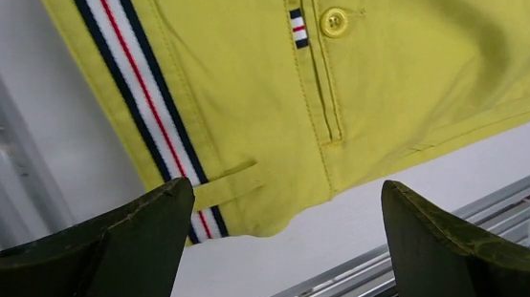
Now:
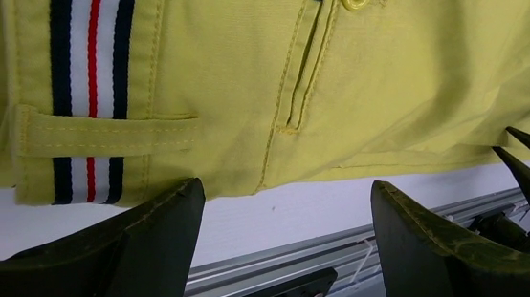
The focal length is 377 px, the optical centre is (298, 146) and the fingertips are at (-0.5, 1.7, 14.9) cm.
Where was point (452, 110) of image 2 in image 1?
[504, 55]
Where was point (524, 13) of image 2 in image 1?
out of view
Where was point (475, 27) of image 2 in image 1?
out of view
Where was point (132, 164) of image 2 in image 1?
[226, 207]
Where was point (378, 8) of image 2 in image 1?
[360, 21]
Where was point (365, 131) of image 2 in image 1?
[411, 114]
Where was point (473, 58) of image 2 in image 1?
[484, 8]
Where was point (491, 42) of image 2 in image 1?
out of view
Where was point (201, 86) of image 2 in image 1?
[248, 141]
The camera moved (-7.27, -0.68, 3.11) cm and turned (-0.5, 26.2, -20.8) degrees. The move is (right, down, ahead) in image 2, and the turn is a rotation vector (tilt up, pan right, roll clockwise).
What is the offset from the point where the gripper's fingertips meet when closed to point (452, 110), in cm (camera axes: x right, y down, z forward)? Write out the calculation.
Same point in image 1: (504, 55)
Lens distortion: small
Corrected for the turn = (504, 55) rotated by (0.5, -26.2, 20.8) degrees = (334, 104)
Disparity in x = 334 - 452 = -118 px
Pixels from centre = 334 - 298 = 36 px
Depth = (focal length × move right - pixels from centre × move ahead) / disparity = (377 × (-7.27) - 36 × 3.11) / (-118) = (-2740.79 - 111.96) / (-118) = -2852.75 / (-118) = 24.2 cm
Right of the camera = (x - centre x) × depth / focal length = (452 - 298) × 24.2 / 377 = 9.9 cm
Down from the camera = (y - centre y) × depth / focal length = (110 - 146) × 24.2 / 377 = -2.3 cm
Offset = (right, down, depth) - fingertips = (9.9, -2.3, 24.2) - (-0.5, 1.7, 14.9) = (10.4, -4.0, 9.3) cm
Would the fingertips close on that exact spot? no
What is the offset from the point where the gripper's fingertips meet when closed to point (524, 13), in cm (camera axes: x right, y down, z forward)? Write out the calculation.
Same point in image 1: out of view, so can't triangulate
Depth ≈ 21.3 cm
Right of the camera ≈ 12.9 cm
Down from the camera ≈ -7.6 cm
Offset = (right, down, depth) - fingertips = (12.9, -7.6, 21.3) - (-0.5, 1.7, 14.9) = (13.4, -9.3, 6.4) cm
Would the fingertips close on that exact spot? no
